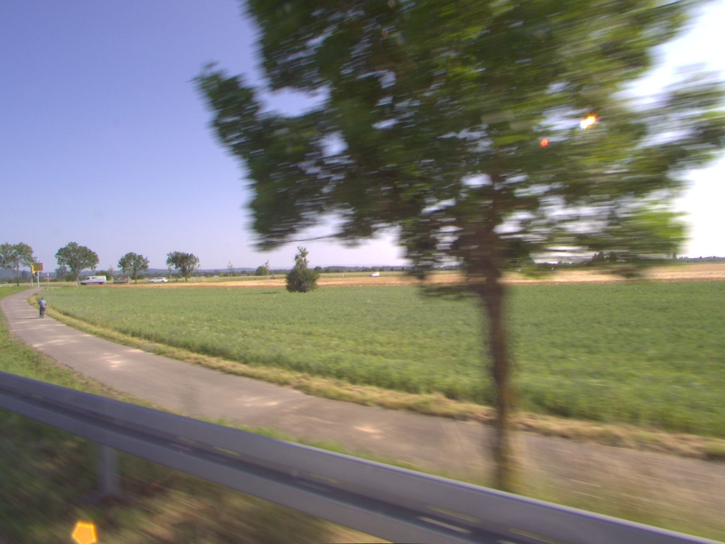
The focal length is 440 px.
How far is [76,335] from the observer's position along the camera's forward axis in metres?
24.6

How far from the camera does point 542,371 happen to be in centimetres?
1275

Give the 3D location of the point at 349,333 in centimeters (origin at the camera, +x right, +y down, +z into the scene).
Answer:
(-60, 274, 2050)

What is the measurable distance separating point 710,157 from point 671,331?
18675 mm

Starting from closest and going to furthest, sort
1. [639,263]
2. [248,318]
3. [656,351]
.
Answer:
1. [639,263]
2. [656,351]
3. [248,318]

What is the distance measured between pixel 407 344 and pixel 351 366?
13.6 ft

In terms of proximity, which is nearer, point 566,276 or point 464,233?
point 464,233

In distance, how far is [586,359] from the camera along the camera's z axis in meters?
13.8

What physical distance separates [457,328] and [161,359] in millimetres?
12553

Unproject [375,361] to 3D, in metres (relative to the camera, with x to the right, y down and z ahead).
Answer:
(0.43, 2.86, 14.70)

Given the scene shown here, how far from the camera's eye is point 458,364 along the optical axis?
14.3 metres

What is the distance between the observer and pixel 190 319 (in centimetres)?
2831

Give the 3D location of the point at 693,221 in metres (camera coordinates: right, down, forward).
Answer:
(3.20, -0.47, 4.23)

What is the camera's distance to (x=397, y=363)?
14.3 metres

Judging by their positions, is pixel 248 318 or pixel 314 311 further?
pixel 314 311

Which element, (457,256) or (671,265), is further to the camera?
(457,256)

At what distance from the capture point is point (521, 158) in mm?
2662

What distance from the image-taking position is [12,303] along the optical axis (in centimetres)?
5629

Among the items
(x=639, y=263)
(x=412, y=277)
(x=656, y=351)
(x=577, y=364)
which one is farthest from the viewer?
(x=656, y=351)

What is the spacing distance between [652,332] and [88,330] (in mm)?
29755

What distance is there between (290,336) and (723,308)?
26418 mm

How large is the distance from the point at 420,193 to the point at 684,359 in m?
11.7

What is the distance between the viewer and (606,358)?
13905 millimetres
